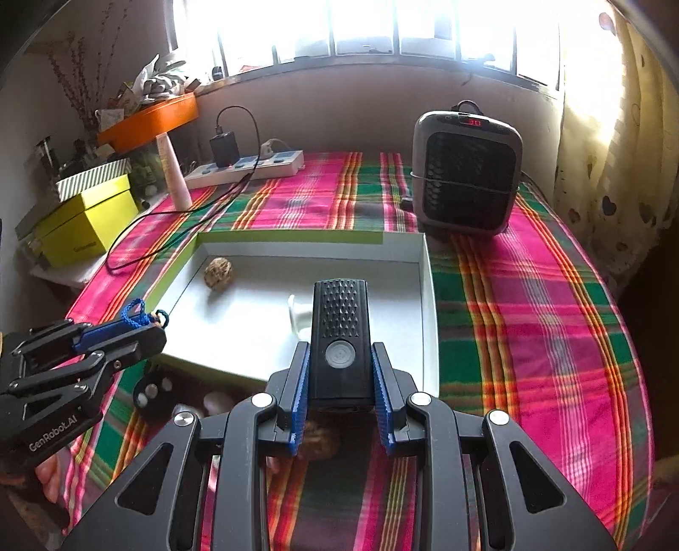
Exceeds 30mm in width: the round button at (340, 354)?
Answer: no
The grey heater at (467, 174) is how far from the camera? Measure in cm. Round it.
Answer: 22cm
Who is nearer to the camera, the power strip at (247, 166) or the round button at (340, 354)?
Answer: the round button
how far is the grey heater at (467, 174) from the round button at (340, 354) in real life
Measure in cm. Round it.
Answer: 22cm
